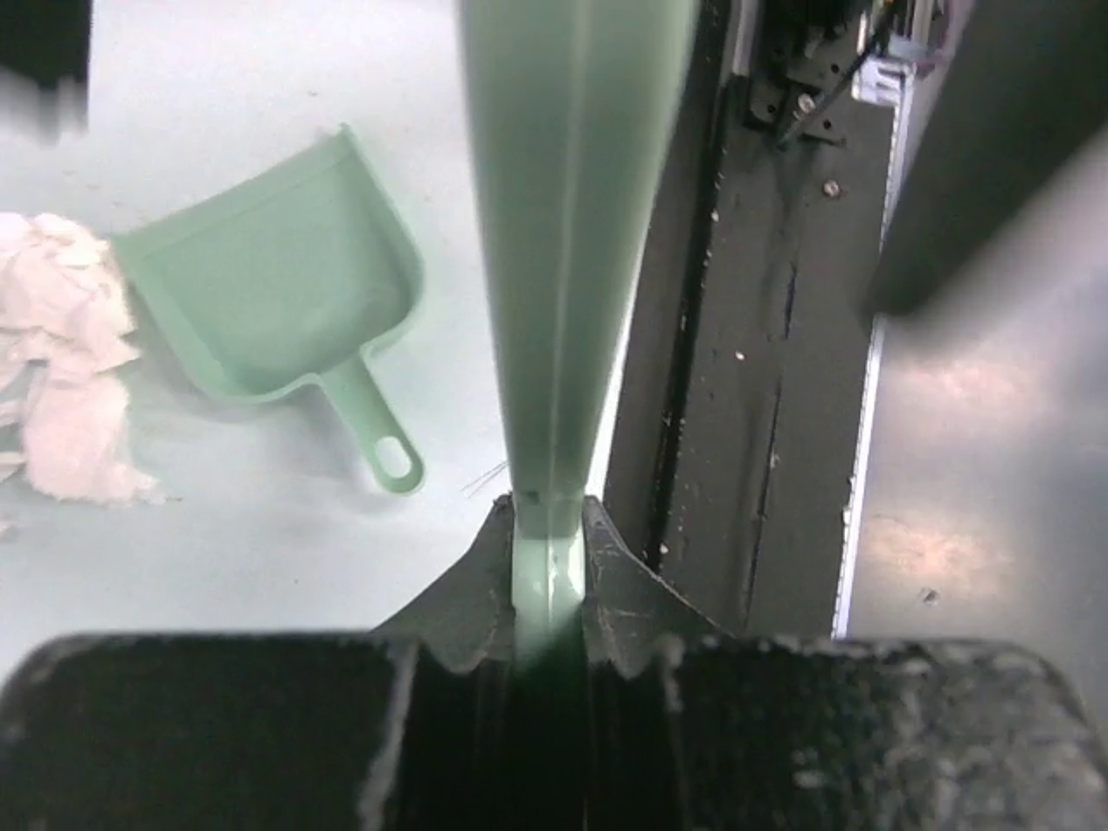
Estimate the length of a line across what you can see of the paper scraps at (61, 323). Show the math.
True span ≈ 15.7 cm
Endpoints: (46, 215), (88, 502)
Apparent span = √((88 - 46)² + (502 - 215)²) = 290 px
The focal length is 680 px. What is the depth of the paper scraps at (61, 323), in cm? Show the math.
Depth = focal length · true span / apparent span = 680 · 15.7 / 290 = 36.8 cm
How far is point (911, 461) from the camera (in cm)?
44.2
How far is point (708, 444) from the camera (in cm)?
42.0
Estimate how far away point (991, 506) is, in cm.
45.0
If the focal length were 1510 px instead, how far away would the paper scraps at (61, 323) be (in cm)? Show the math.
Depth = focal length · true span / apparent span = 1510 · 15.7 / 290 = 81.7 cm
